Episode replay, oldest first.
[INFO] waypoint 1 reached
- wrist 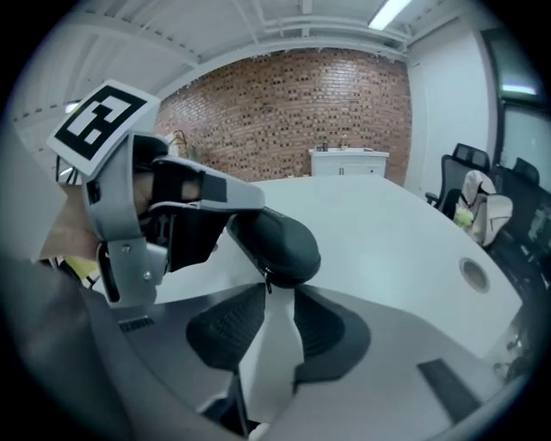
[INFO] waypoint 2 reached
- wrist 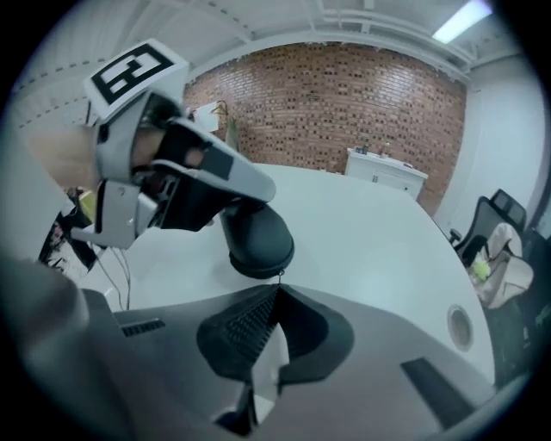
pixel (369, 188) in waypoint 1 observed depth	0.35 metres
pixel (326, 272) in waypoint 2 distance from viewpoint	0.15 metres
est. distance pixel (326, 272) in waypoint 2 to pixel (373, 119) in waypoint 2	2.19 metres
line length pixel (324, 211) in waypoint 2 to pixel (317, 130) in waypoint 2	1.96 metres
